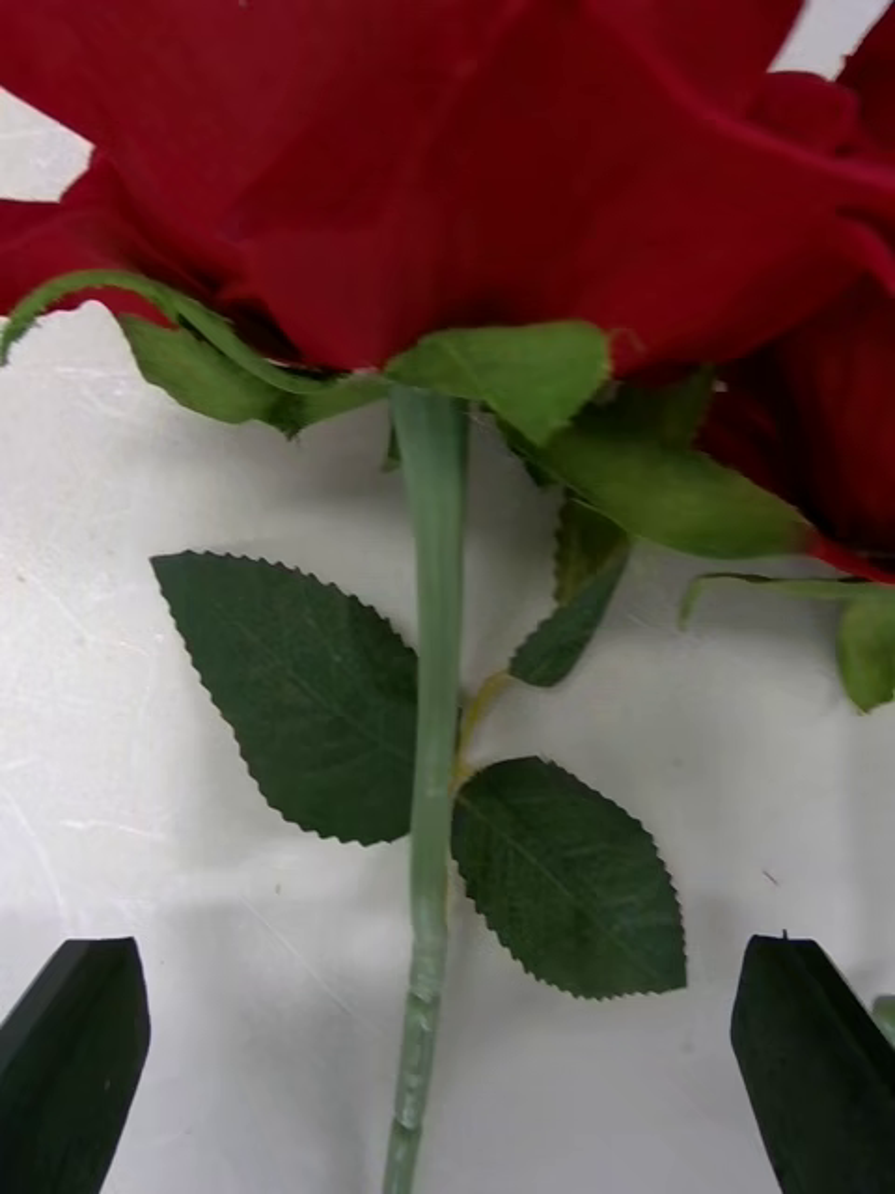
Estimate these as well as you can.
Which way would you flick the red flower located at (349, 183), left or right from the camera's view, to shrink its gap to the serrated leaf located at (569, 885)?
Right
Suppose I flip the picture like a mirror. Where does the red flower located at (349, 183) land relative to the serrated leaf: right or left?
Right
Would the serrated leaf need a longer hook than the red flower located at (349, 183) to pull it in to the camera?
Yes
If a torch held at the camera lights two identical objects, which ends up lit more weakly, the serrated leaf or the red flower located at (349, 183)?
The serrated leaf
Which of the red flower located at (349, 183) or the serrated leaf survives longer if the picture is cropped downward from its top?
The serrated leaf
